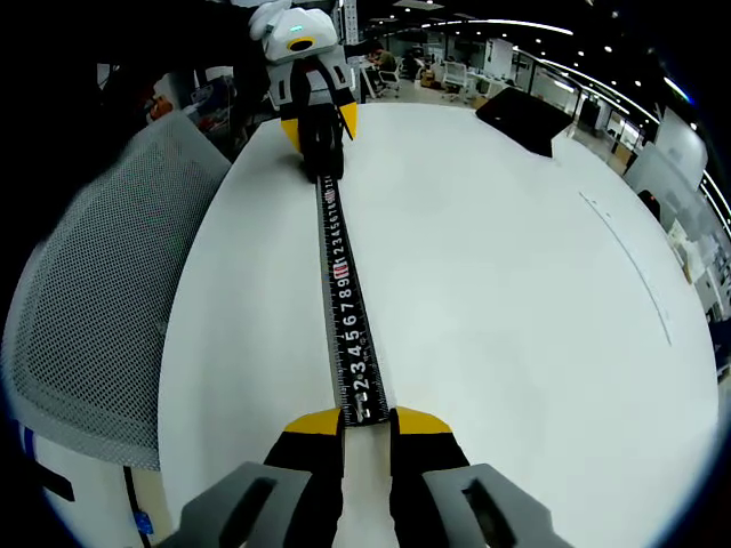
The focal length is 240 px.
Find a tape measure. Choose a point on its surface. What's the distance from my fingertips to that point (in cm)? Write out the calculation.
Where the fingertips would meet: at (374, 400), depth ≈ 12.5 cm
Tape measure: at (354, 360), depth ≈ 13.5 cm
Forward = object depth - fingertip depth = 13.5 - 12.5 = 1.0 cm
Right of the fingertips ≈ -1.2 cm
Down from the fingertips ≈ -2.1 cm
Distance = sqrt(forward^2 + right^2 + down^2) = sqrt(1.0^2 + (-1.2)^2 + (-2.1)^2) = 2.6 cm
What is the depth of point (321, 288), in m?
0.176
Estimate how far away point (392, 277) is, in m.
0.179
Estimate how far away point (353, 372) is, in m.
0.131
